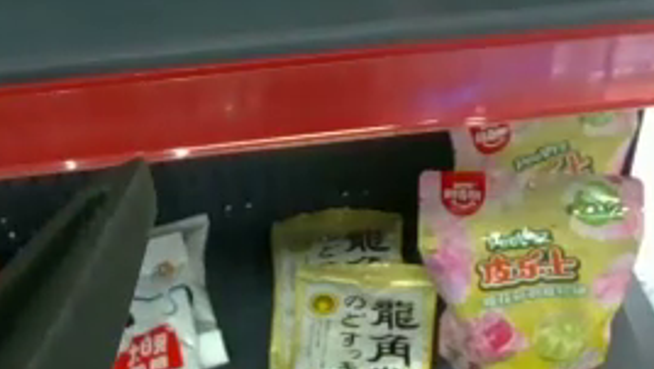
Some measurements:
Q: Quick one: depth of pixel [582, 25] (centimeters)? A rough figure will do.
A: 35
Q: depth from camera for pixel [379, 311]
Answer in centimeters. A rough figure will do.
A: 73
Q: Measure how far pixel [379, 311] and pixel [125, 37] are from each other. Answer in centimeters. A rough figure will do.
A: 44
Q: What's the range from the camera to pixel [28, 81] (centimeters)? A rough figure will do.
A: 35
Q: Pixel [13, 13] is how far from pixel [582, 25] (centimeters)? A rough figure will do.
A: 26
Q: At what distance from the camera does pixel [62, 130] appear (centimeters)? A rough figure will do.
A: 35
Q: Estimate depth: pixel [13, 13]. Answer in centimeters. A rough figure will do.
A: 39
